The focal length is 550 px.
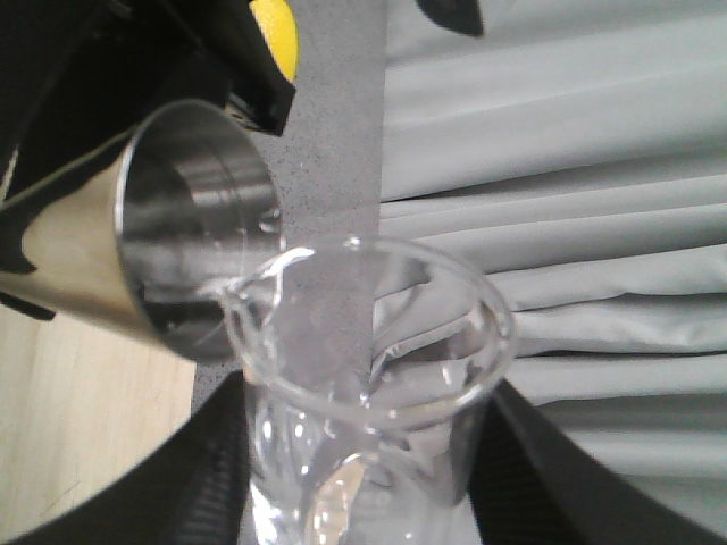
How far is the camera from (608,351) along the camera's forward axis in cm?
51.2

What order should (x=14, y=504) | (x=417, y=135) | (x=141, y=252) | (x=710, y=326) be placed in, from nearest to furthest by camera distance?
(x=141, y=252)
(x=14, y=504)
(x=710, y=326)
(x=417, y=135)

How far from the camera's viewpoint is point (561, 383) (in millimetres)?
511

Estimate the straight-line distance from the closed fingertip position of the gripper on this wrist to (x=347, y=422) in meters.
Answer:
0.02

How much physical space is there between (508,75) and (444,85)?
0.08 metres

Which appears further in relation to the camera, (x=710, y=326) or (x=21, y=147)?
(x=710, y=326)

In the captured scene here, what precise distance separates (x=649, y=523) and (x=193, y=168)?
0.305 feet

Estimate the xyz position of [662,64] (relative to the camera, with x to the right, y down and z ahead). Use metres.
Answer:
(0.326, -0.217, 0.619)

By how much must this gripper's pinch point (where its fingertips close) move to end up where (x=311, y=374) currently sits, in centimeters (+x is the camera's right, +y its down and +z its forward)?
(-1.5, -0.3, 2.1)

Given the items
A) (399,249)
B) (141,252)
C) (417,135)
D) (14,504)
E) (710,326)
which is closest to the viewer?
(141,252)

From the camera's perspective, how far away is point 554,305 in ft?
1.77

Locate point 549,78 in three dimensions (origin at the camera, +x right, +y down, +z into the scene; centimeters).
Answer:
(21.3, -21.3, 65.6)

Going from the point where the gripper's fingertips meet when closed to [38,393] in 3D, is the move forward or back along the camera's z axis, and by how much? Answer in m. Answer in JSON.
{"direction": "forward", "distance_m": 0.096}

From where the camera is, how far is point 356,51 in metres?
0.62

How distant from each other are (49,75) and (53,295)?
0.135ft

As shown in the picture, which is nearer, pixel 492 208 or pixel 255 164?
pixel 255 164

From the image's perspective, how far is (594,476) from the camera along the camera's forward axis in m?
0.08

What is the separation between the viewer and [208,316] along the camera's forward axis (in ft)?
0.38

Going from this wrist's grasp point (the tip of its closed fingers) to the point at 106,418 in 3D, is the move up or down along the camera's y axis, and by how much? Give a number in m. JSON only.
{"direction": "down", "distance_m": 0.036}

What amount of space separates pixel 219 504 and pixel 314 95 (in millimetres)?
465

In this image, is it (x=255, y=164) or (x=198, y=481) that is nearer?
(x=198, y=481)

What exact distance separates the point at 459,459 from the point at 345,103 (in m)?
0.52

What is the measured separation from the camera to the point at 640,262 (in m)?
0.52

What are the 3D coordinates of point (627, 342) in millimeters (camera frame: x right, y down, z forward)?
(233, 73, 501)

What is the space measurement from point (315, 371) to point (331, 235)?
39.0cm

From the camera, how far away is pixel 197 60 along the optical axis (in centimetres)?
13.1

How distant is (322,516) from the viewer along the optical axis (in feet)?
0.38
